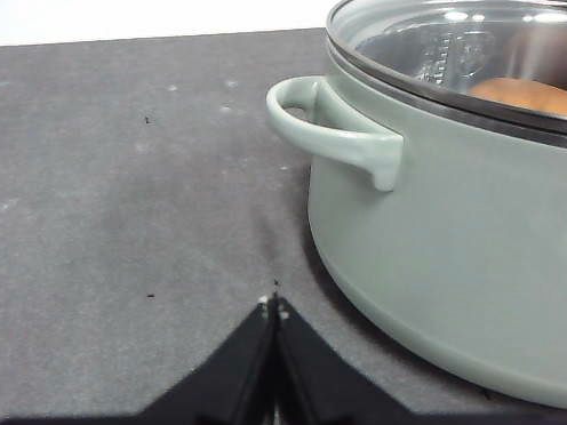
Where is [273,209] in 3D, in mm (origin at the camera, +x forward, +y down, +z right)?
(374, -2, -7)

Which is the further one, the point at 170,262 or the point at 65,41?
the point at 65,41

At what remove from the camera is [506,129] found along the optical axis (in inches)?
6.97

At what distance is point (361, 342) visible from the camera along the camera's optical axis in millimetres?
271

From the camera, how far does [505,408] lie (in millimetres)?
238

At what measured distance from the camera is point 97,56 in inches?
26.21

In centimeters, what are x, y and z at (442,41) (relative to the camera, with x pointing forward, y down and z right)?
(33.1, -10.8, 10.1)

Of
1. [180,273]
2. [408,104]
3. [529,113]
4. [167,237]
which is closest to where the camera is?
[529,113]

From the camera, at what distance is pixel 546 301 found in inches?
7.60

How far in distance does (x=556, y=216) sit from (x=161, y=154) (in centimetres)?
33.4

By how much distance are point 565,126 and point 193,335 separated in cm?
19.8

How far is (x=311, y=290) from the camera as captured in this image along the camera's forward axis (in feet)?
0.994

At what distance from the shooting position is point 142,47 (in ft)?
2.286

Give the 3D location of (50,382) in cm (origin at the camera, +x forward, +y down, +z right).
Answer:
(25.0, 8.2, -11.2)

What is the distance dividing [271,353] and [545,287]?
0.127 meters

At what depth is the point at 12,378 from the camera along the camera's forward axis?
251mm

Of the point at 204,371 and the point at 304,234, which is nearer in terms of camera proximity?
the point at 204,371

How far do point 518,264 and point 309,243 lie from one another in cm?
16.3

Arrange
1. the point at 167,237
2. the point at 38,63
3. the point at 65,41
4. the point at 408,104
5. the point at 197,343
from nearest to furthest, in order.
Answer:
the point at 408,104 → the point at 197,343 → the point at 167,237 → the point at 38,63 → the point at 65,41

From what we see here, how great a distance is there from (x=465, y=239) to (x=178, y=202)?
9.23 inches

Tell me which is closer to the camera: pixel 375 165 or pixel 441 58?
pixel 375 165

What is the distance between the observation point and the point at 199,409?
79 mm

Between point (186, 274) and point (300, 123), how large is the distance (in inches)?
5.61
